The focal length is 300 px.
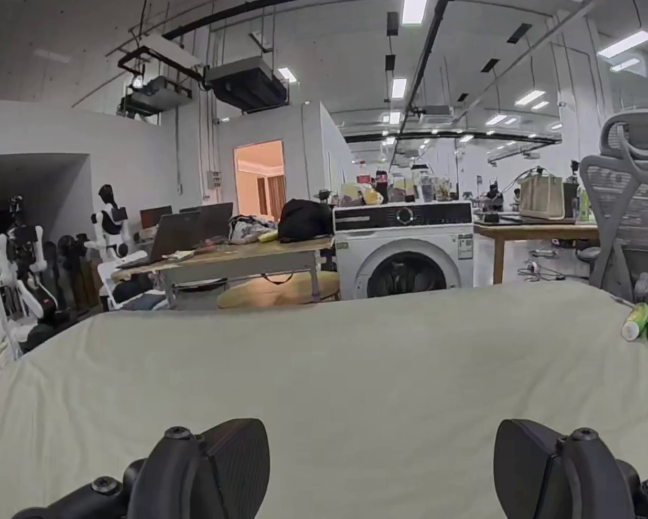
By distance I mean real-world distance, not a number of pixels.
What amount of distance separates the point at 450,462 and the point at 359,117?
823.0cm

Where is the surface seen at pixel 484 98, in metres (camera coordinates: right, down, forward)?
(4.135, -4.582, 6.649)

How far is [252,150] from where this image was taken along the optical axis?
6.298 meters

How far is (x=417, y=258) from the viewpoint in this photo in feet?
3.989

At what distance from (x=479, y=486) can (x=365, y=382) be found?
259 mm

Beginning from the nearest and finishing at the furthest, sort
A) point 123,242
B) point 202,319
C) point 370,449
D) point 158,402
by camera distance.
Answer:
point 370,449
point 158,402
point 202,319
point 123,242

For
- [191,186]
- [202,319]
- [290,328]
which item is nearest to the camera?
[290,328]

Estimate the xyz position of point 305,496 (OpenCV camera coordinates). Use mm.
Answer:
(-32, 248, 252)

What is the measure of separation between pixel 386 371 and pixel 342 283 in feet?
2.589

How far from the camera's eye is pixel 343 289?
1272 millimetres

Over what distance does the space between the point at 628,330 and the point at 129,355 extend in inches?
46.69

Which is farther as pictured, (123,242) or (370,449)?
(123,242)

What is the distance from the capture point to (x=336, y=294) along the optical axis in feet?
4.489

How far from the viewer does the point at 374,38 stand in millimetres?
6075

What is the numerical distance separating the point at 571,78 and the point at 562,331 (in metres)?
6.842

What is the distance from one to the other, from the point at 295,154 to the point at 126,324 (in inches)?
222.13

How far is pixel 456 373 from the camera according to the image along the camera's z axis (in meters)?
0.433

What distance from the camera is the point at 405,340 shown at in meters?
0.586

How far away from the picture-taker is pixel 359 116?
7394 mm

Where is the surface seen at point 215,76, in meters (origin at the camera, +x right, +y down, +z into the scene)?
(-2.046, -3.229, 4.538)

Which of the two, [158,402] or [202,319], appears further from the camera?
[202,319]

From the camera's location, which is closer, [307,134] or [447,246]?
[447,246]

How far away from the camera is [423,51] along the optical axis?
4.452 metres
